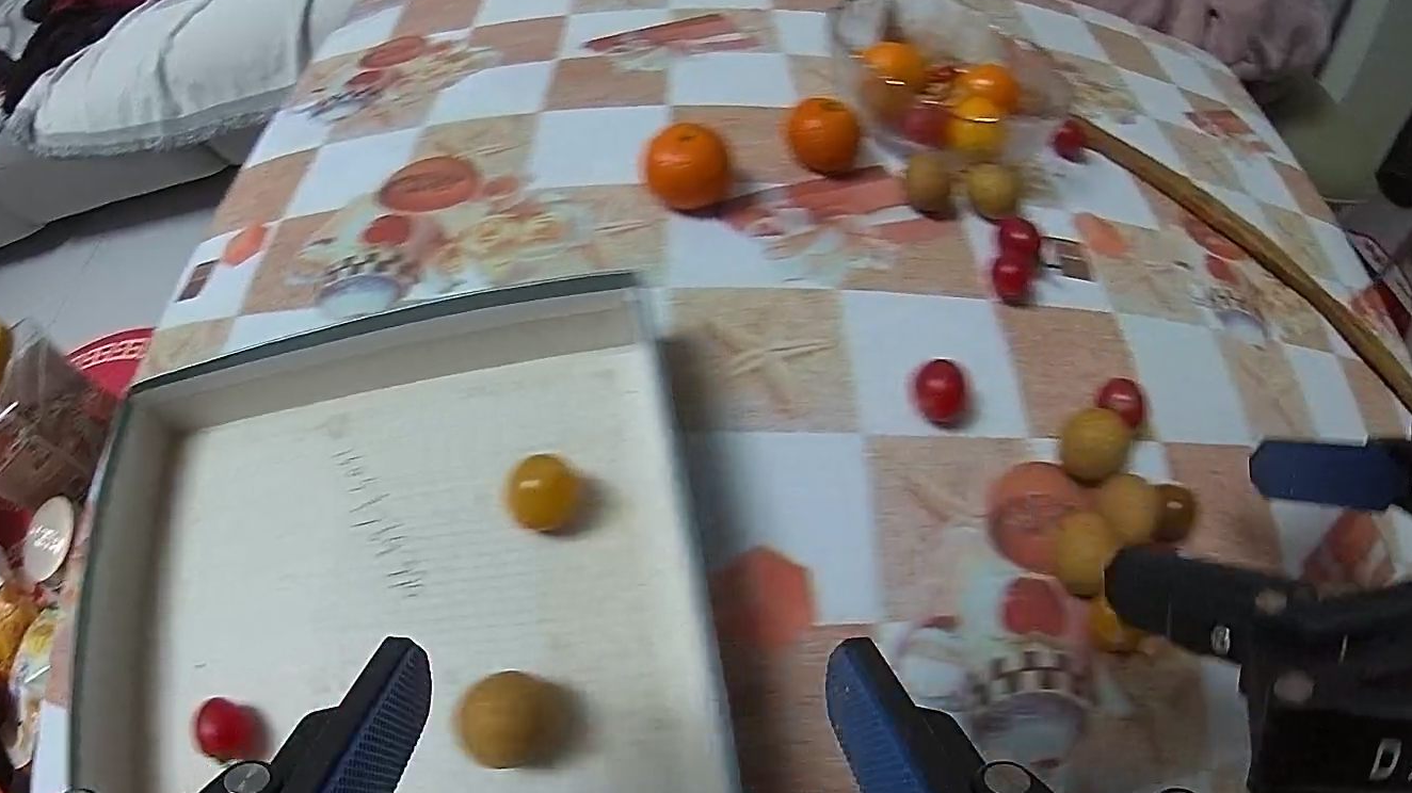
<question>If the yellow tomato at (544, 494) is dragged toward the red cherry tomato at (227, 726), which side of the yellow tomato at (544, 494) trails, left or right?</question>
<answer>Right</answer>
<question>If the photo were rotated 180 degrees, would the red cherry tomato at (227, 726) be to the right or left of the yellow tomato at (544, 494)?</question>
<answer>Right</answer>
